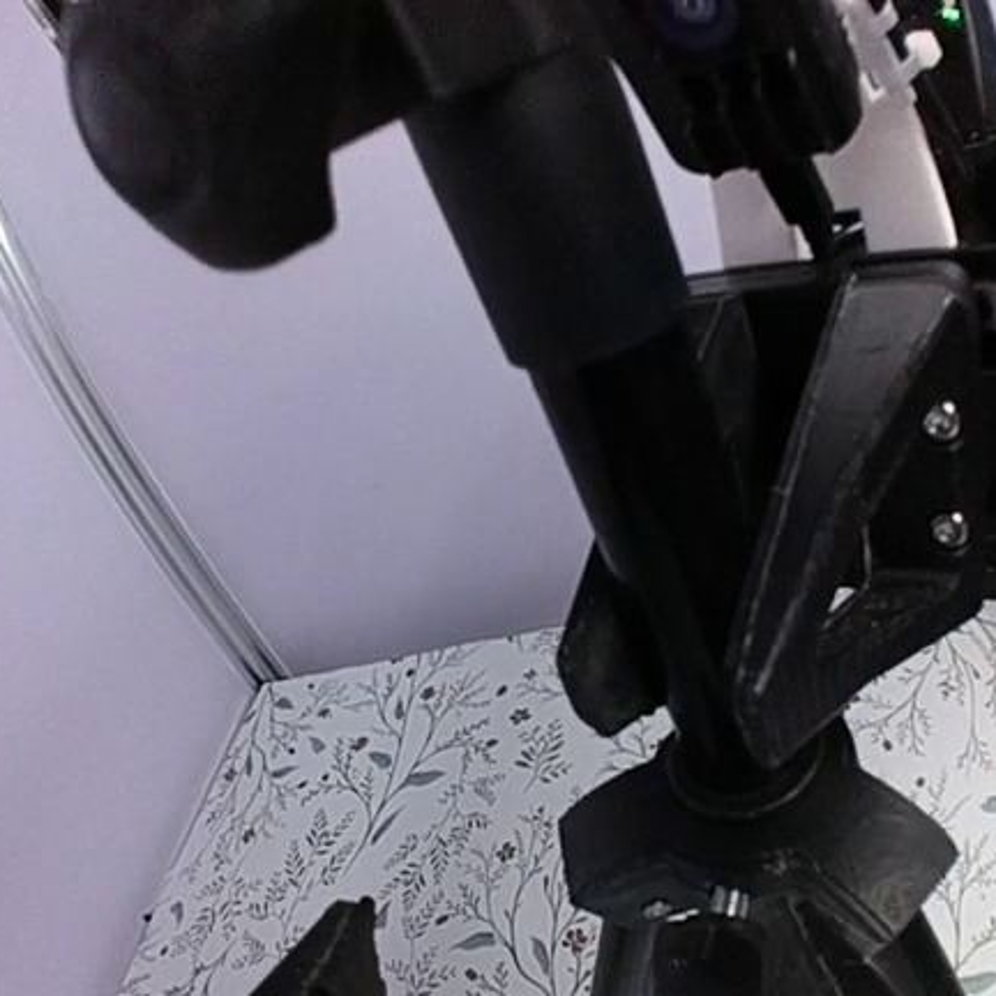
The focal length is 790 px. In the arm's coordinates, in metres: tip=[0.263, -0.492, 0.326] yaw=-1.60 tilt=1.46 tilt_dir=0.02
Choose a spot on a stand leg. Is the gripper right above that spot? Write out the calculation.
Stand leg: at (625, 951)
Where the gripper would land: (571, 940)
Gap right in the image ≈ -0.009 m (measured parallel to the ground, though from here the point appears right of the landing spot)
Gap up in the image ≈ 0.029 m
Image right, in the arm's axes = (cos(yaw), sin(yaw)) = (cos(-1.60), sin(-1.60)) = (-0.029, -1.000)
Image up, in the arm's axes = (-sin(yaw), cos(yaw)) = (1.000, -0.029)
Move = gap right × image right + gap up × image up = -0.009 × (-0.029, -1.000) + 0.029 × (1.000, -0.029) = (0.029, 0.008) m
Goal = tip + move = (0.263, -0.492) + (0.029, 0.008) = (0.292, -0.484) m
Distance to move = √(0.029² + 0.008²) = 0.030 m
Lined up (within 0.02 m)? 0.030 ≥ 0.02, so no
